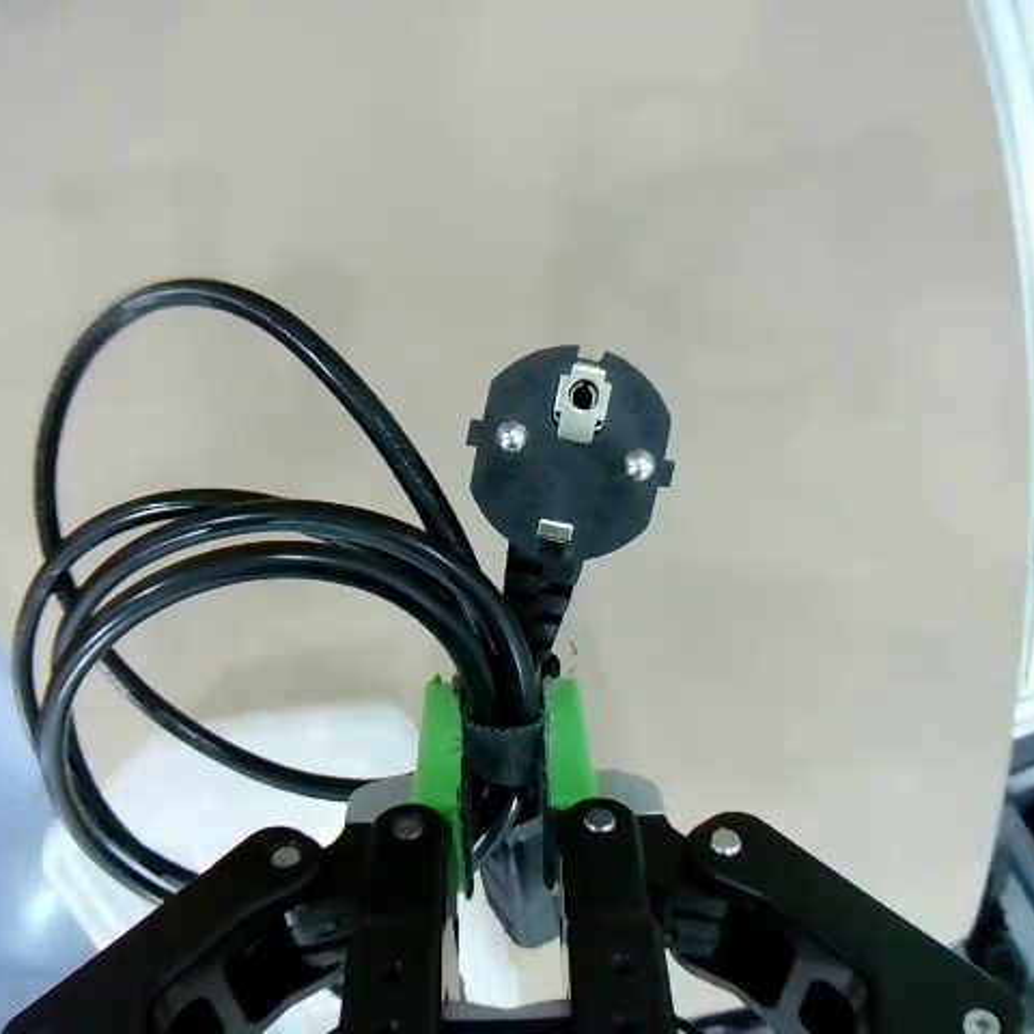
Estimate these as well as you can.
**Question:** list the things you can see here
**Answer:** a black power cable with a round two-pin plug, a strap around the cable, a black gripper with green fingertips, a beige surface and a whitish object underneath.

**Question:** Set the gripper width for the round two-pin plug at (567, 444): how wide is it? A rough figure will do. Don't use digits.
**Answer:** three centimetres

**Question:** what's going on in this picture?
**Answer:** a gripper with green fingertips is holding a bundled black power cable by its strap, with the round plug facing the camera, above a plain beige surface.

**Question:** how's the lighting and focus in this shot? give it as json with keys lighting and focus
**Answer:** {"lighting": "bright, with some glare at the lower left", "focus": "plug and cable fairly sharp, background soft"}

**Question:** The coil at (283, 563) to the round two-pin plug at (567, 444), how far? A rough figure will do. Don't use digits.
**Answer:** five centimetres

